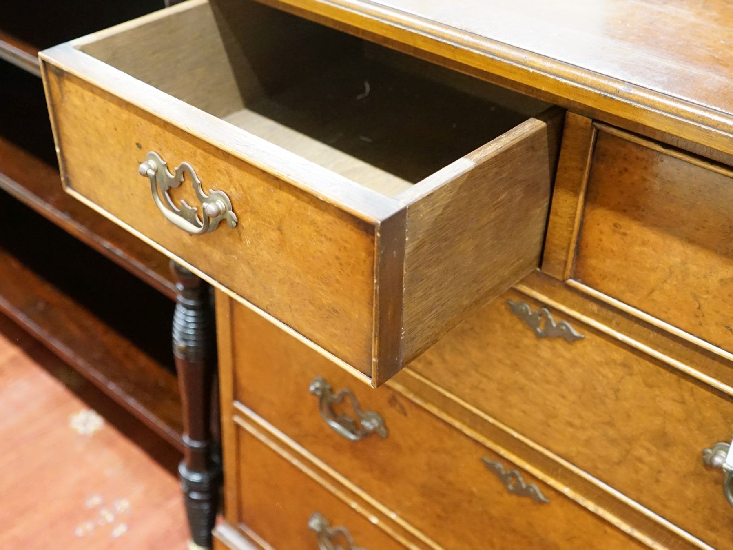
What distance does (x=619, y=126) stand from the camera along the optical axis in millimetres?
569

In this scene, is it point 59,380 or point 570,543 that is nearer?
point 570,543

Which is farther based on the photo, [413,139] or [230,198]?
[413,139]

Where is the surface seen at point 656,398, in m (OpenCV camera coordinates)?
(0.20, 0.09, 0.64)

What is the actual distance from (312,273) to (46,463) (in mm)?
950

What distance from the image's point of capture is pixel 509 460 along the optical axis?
2.45 feet

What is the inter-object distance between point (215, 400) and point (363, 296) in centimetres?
58

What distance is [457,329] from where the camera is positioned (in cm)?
73

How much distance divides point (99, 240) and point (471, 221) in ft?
2.26

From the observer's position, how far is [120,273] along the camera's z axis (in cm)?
146

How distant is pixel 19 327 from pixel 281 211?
1208mm

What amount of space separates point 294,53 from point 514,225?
36 cm

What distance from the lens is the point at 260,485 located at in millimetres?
1012

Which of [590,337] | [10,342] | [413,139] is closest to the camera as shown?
[590,337]

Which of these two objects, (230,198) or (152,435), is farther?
(152,435)

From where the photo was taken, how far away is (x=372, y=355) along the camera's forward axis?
542 millimetres

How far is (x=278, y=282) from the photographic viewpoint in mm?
588

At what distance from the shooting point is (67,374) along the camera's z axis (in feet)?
4.93

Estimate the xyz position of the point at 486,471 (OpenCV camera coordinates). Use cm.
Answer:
(10, 17, 77)

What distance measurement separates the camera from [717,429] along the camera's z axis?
24.2 inches

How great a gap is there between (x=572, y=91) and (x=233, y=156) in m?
0.21

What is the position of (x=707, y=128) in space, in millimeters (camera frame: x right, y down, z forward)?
(188, -81, 505)

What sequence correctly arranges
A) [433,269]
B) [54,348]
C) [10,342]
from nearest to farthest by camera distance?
[433,269], [54,348], [10,342]
